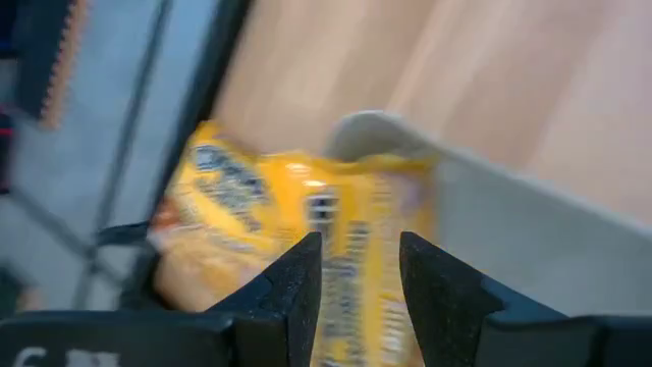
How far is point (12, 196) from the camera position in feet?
6.577

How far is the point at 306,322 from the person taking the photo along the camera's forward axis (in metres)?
0.076

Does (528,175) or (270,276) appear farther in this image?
(528,175)

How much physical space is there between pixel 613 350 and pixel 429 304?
4.6 cm

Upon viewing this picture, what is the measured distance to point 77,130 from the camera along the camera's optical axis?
1.712 meters

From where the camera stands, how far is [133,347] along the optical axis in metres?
0.036

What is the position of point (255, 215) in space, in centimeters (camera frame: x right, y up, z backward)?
(-5.4, -2.1, -24.2)

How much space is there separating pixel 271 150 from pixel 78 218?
1.949 m

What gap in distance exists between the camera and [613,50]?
18.3cm

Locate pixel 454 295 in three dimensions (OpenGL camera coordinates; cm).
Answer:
(2.6, -2.2, -6.8)

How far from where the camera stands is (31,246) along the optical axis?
6.366ft

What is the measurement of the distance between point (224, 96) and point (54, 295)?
222.5 cm

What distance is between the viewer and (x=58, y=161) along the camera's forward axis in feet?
5.874

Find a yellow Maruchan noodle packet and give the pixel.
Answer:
(295,223)

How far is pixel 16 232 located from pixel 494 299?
2758mm

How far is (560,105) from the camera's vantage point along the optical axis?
19.3cm

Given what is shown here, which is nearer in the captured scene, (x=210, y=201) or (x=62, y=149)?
(x=210, y=201)

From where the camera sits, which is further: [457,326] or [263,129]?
[263,129]
